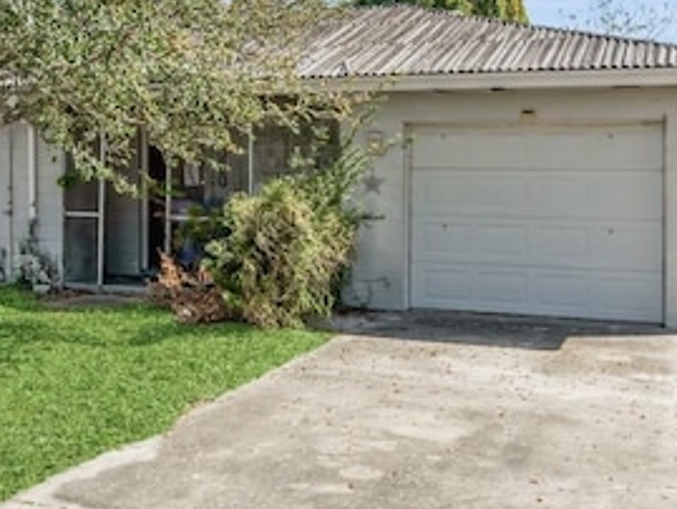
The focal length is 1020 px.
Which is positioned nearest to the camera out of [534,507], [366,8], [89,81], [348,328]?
[534,507]

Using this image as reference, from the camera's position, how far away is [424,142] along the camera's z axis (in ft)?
38.5

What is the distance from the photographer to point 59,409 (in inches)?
274

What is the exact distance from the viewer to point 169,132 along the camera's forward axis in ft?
27.4

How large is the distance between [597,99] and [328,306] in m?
3.54

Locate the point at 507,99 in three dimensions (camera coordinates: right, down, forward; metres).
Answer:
(1.79, -1.68, 11.28)

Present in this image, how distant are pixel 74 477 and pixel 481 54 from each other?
24.9 ft

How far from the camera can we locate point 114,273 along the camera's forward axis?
1400 centimetres

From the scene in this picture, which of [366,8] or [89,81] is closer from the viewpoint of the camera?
[89,81]

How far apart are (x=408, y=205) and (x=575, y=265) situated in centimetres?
186

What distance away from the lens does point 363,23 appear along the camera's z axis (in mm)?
14234

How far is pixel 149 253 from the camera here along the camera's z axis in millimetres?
14326

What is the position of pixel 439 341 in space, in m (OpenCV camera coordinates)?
(0.93, 0.81, 10.11)

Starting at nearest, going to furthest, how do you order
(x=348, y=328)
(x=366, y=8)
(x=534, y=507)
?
(x=534, y=507)
(x=348, y=328)
(x=366, y=8)

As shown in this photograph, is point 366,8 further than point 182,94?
Yes

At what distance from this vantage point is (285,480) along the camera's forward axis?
18.8 ft

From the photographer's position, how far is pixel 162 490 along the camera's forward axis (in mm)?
5444

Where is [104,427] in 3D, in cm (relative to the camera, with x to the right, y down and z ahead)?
(-151, 111, 657)

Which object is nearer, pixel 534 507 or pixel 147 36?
pixel 534 507

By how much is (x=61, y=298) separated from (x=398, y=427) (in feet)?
21.6

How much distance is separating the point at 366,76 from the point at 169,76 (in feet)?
13.2

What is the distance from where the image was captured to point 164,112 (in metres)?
7.89

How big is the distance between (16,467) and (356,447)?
205 cm
